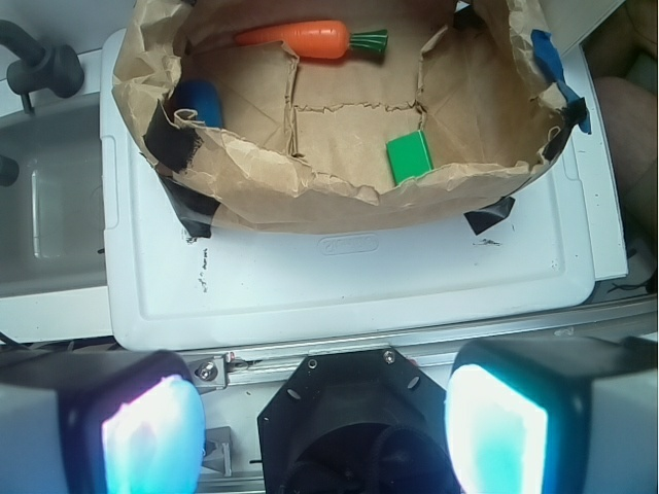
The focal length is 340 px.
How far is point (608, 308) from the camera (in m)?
0.27
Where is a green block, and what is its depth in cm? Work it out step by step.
Pixel: (412, 157)
Endpoints: (389, 163), (427, 151)
Size in pixels = √((427 - 389)² + (163 - 151)²) = 40 px
Real size ≈ 3.0 cm
Distance from the camera = focal length × real size / size in pixels = 340 × 3.0 / 40 = 25.5 cm
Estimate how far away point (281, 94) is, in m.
0.29
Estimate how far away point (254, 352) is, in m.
0.27
